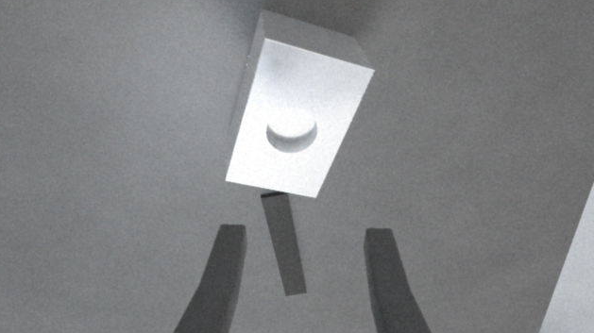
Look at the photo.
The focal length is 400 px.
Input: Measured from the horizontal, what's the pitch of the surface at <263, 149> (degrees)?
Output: 0
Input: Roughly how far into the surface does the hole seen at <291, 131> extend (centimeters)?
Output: 1.1
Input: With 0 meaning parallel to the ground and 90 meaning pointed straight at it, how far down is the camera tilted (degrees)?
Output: 54
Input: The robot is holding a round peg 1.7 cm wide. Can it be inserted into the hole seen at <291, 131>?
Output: yes
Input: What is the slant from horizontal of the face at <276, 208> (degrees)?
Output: 0
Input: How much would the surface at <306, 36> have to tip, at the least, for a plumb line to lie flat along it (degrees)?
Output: 0
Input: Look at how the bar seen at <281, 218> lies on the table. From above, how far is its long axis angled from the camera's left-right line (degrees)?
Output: 82
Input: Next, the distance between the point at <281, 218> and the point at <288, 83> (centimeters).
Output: 13.4
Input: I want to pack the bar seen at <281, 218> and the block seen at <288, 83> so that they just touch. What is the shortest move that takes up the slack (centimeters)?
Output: 3.4
